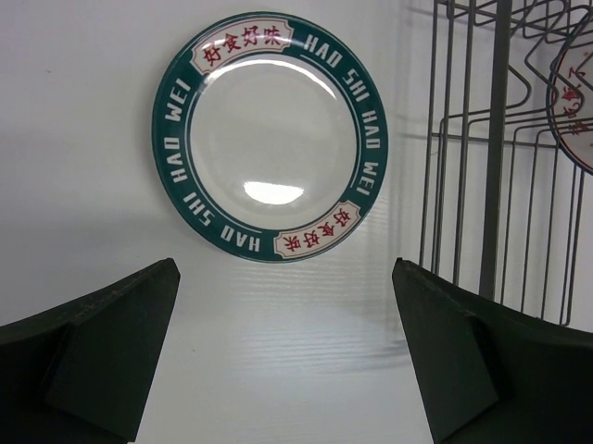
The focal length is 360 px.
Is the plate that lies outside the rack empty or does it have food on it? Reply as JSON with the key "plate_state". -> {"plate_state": "empty"}
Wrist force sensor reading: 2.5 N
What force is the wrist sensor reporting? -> 2.5 N
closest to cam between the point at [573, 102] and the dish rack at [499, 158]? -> the dish rack
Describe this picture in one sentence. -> A white plate with a green lettered rim lies on a pale surface beside a dark wire rack holding another plate, with two black gripper fingers at the bottom of the view.
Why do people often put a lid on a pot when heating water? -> A lid keeps heat in, so the water boils sooner.
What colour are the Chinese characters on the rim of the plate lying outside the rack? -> The Chinese characters are red.
